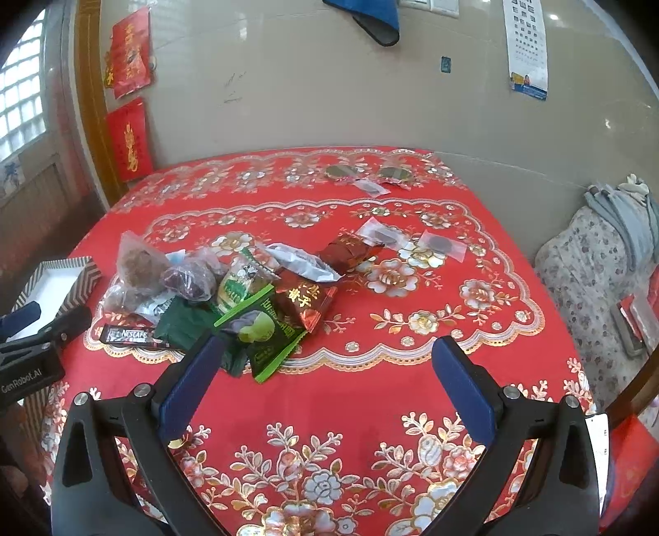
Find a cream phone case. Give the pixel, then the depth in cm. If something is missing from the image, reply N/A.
N/A

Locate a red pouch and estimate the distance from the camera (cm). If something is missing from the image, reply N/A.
(303,303), 22.0 centimetres

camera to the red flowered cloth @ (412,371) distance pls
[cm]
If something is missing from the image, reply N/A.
19.4 centimetres.

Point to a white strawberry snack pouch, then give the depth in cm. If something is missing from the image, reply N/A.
N/A

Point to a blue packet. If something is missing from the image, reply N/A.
N/A

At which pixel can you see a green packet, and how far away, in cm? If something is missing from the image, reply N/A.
(264,334), 18.9 centimetres

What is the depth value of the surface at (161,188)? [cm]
49.5 centimetres.

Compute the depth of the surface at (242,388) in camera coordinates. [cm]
18.6 centimetres.

